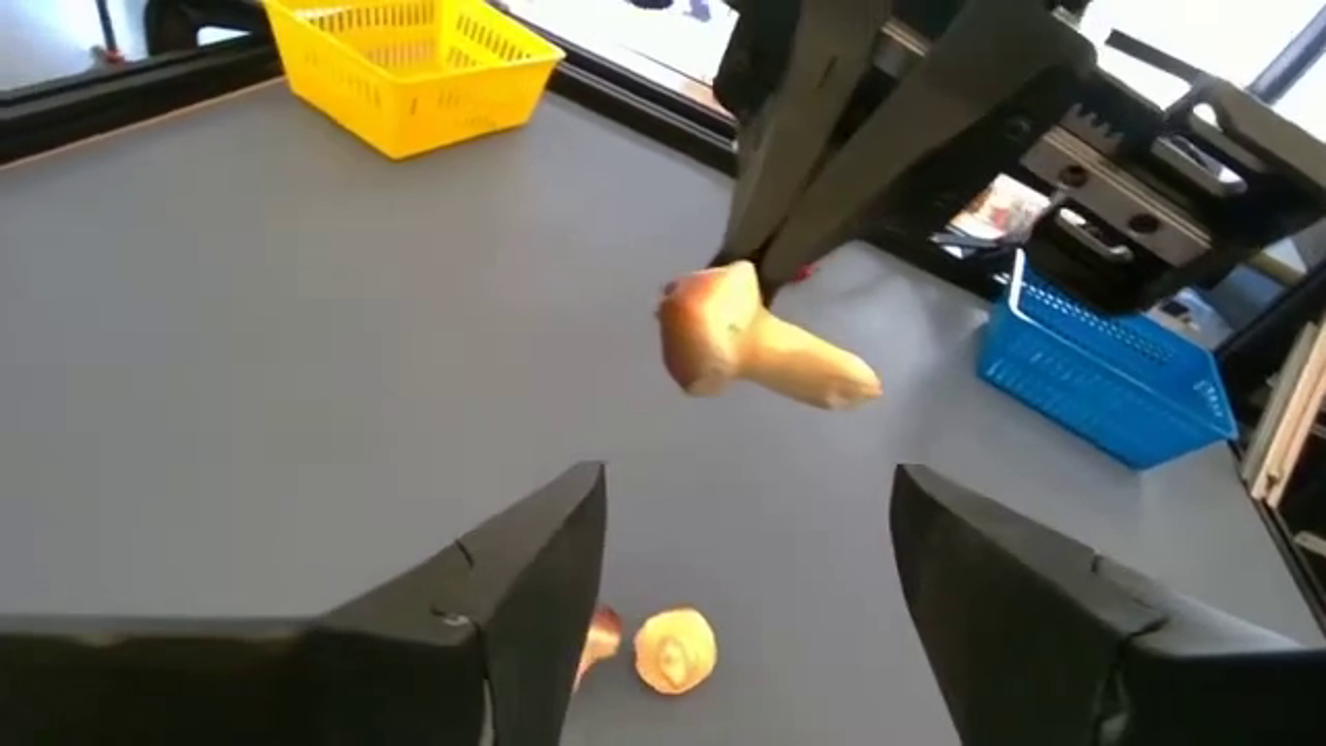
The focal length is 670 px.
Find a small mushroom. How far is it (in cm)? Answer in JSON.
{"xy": [674, 639], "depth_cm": 22.7}
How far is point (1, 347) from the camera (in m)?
0.235
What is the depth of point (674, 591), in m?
0.259
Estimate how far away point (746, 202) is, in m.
0.124
